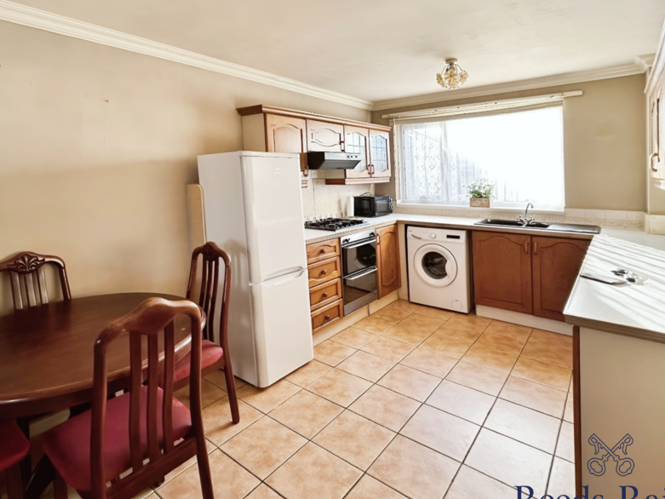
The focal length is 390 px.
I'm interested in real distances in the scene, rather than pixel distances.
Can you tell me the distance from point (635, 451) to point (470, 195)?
11.0 feet

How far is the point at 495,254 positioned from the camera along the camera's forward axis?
12.3 feet

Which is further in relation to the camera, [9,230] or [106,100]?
[106,100]

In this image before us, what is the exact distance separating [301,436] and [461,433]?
89cm

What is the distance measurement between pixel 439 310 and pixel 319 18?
9.82 feet

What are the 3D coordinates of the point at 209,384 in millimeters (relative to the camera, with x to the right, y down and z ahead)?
(-899, 973, 2735)

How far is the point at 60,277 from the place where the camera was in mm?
2051

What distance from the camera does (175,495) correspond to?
5.76ft

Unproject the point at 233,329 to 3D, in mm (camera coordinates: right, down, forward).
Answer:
(-705, 561, 2685)

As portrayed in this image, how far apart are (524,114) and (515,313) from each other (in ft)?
6.63

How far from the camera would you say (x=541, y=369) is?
2.92m

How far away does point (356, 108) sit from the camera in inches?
185

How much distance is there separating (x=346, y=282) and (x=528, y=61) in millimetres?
2366

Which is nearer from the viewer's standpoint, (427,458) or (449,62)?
(427,458)

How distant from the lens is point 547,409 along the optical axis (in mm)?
2426

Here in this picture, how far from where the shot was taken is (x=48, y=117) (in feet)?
6.57

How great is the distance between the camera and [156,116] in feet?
8.30

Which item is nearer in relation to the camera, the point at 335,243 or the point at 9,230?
the point at 9,230

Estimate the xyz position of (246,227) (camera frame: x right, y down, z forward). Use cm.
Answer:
(-56, -14, 244)

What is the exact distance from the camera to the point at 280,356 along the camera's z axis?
107 inches

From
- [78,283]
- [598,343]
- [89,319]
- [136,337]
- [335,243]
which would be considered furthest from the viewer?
[335,243]

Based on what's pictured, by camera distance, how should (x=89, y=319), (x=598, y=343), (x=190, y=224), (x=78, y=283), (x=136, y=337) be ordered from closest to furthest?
(x=136, y=337) → (x=598, y=343) → (x=89, y=319) → (x=78, y=283) → (x=190, y=224)

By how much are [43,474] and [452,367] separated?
8.27 ft
